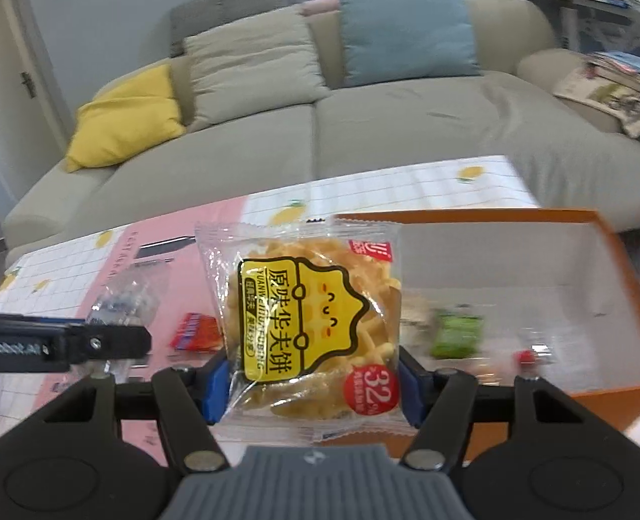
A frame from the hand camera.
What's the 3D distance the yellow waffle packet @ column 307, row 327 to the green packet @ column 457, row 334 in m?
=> 0.261 m
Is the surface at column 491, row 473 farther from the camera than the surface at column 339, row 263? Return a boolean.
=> false
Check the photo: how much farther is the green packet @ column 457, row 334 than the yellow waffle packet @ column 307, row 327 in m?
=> 0.215 m
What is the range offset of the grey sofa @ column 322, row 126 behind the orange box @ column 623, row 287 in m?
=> 0.663 m
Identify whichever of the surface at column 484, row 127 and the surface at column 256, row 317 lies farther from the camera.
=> the surface at column 484, row 127
